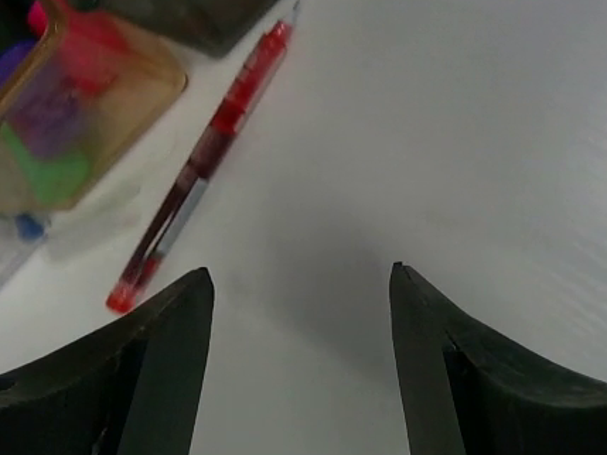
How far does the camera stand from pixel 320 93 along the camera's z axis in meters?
0.179

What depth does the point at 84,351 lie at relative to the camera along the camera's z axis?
0.092m

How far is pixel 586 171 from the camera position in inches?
5.91

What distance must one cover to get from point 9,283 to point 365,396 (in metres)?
0.153

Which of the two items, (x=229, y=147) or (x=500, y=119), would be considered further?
(x=229, y=147)

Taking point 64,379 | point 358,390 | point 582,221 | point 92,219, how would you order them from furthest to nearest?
1. point 92,219
2. point 358,390
3. point 582,221
4. point 64,379

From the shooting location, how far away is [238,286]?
0.627 feet

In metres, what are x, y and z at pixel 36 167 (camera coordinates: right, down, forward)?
(-0.086, -0.019, 0.181)

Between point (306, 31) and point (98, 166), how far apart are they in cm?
8.8

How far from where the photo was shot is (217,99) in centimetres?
19.3

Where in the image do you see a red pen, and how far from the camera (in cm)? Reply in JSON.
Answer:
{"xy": [200, 171], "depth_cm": 19.0}

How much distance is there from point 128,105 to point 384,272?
101 millimetres

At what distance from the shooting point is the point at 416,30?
0.167 metres

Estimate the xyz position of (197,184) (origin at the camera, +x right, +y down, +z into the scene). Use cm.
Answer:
(-3.6, -1.5, 19.0)

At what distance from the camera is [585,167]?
15.0cm

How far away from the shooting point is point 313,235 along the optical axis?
18.1 cm

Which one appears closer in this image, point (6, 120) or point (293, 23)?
point (6, 120)

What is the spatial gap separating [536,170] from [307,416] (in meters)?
0.104
